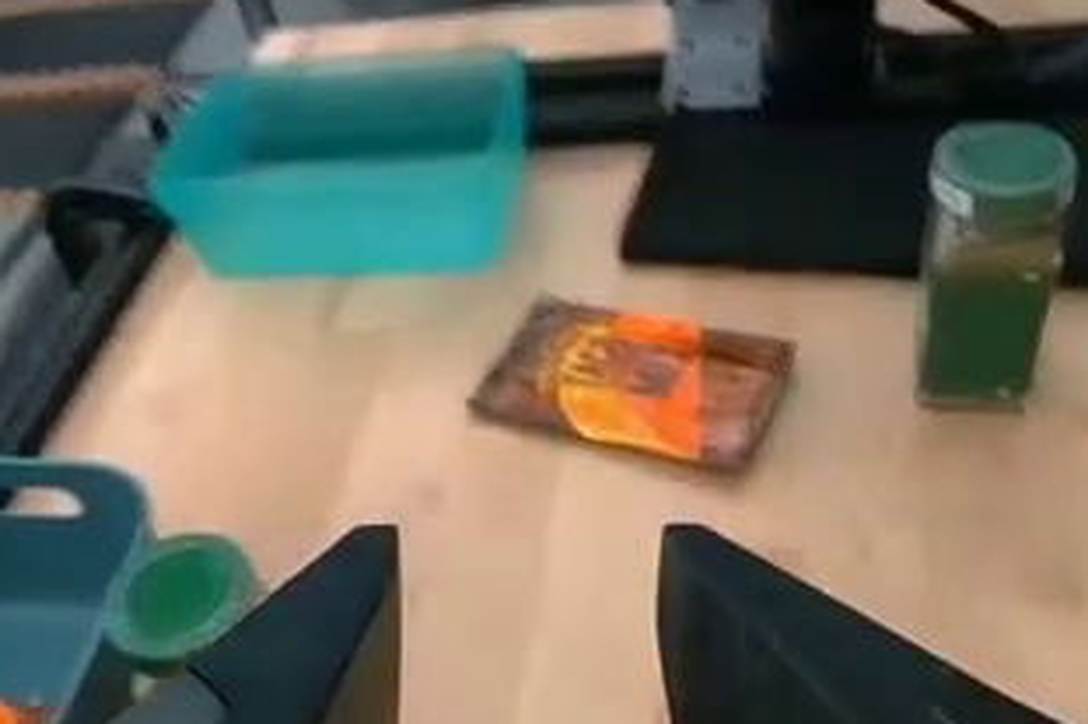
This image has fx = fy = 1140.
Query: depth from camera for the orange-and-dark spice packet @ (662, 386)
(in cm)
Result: Depth: 48.3 cm.
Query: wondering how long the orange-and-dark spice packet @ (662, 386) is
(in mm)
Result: 123 mm or so.
